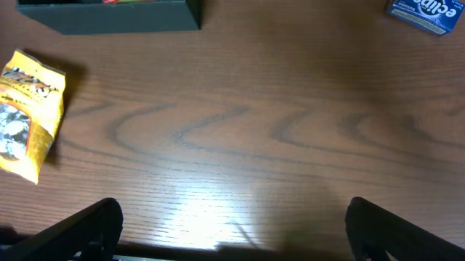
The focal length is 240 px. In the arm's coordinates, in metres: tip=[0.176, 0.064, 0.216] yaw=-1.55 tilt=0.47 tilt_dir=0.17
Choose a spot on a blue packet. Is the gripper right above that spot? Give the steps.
Blue packet: at (431, 14)
Going straight down, the gripper lands at: (243, 161)
Offset right in the picture: about 0.229 m
Offset up in the picture: about 0.181 m
Picture right, in the arm's axes = (cos(yaw), sin(yaw)) = (cos(-1.55), sin(-1.55)) = (0.021, -1.000)
Picture up, in the arm's axes = (-sin(yaw), cos(yaw)) = (1.000, 0.021)
Move = offset right * picture right + offset up * picture up = 0.229 * (0.021, -1.000) + 0.181 * (1.000, 0.021) = (0.186, -0.225) m
Target = tip + move = (0.176, 0.064) + (0.186, -0.225) = (0.362, -0.161) m
Length of the move = sqrt(0.186^2 + (-0.225)^2) = 0.292 m
Lined up (within 0.02 m)? 0.292 >= 0.02, so no
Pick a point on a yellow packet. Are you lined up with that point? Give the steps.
Yellow packet: at (31, 80)
Going straight down, the gripper lands at: (243, 161)
Offset right in the picture: about -0.281 m
Offset up in the picture: about 0.107 m
Picture right, in the arm's axes = (cos(yaw), sin(yaw)) = (cos(-1.55), sin(-1.55)) = (0.021, -1.000)
Picture up, in the arm's axes = (-sin(yaw), cos(yaw)) = (1.000, 0.021)
Move = offset right * picture right + offset up * picture up = -0.281 * (0.021, -1.000) + 0.107 * (1.000, 0.021) = (0.101, 0.283) m
Target = tip + move = (0.176, 0.064) + (0.101, 0.283) = (0.277, 0.347) m
Length of the move = sqrt(0.101^2 + 0.283^2) = 0.300 m
Lined up (within 0.02 m)? 0.300 >= 0.02, so no
